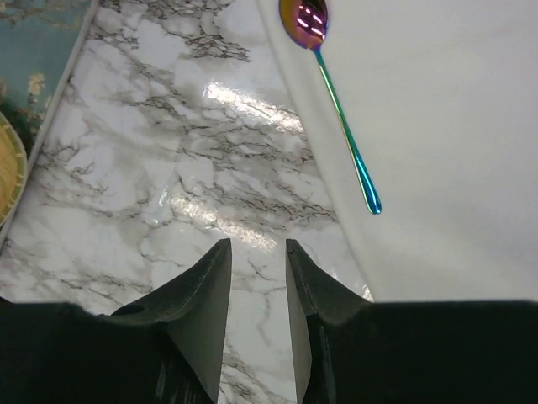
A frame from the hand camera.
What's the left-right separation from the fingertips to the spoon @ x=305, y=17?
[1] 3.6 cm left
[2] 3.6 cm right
[2] 3.6 cm right
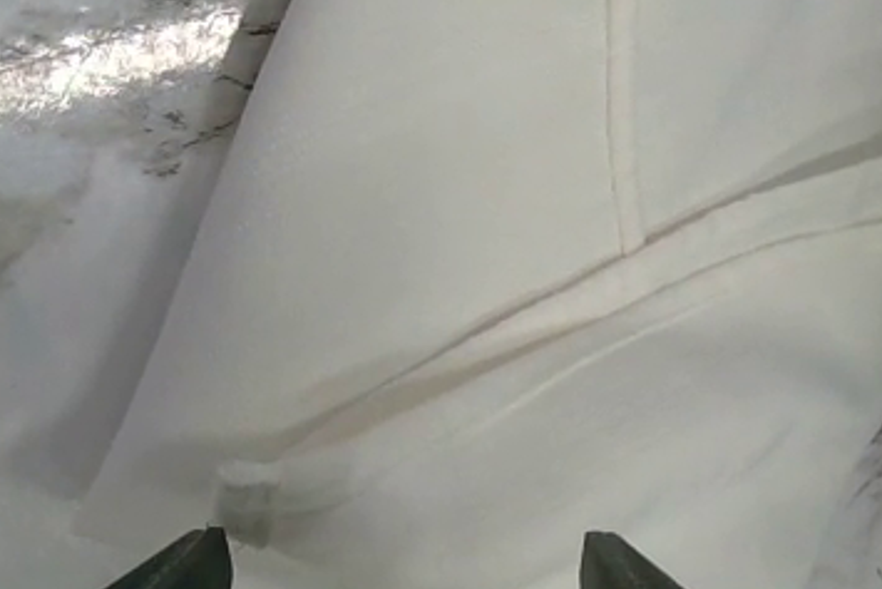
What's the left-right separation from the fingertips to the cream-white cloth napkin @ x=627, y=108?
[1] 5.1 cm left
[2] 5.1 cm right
[2] 5.1 cm right
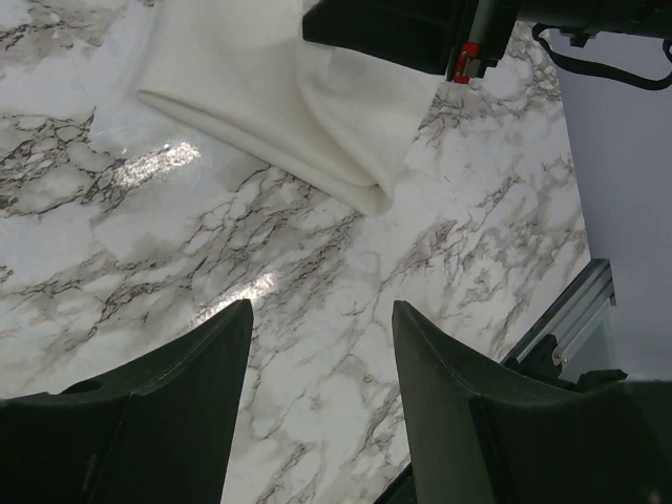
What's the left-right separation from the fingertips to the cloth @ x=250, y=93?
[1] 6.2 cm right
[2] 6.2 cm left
[2] 6.2 cm left
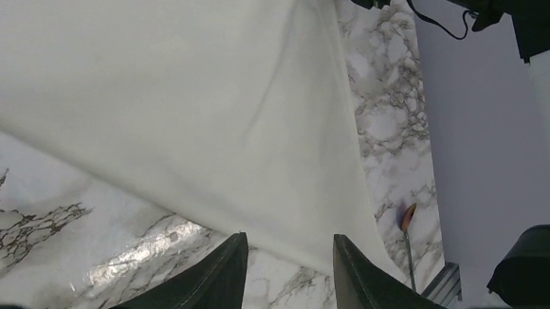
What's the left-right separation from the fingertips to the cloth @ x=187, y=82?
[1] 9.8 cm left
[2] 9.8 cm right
[1] 9.8 cm left
